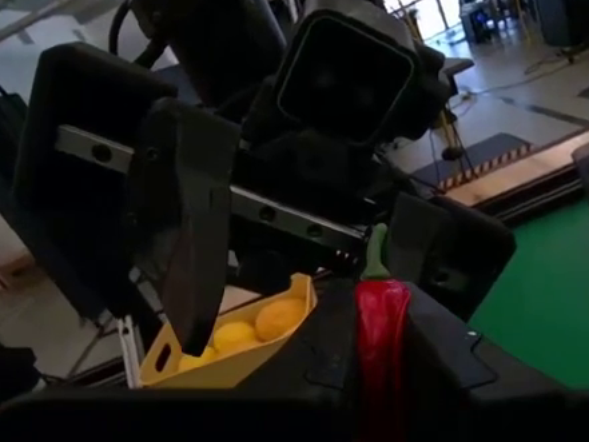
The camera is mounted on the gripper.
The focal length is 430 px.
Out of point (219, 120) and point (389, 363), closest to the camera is point (389, 363).
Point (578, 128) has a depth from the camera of 245.1 cm.
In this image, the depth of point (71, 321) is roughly 362.7 cm.
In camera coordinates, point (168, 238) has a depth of 13.2 cm.
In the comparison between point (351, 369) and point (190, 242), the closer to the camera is point (351, 369).
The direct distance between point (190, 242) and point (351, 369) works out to 6.3 cm.
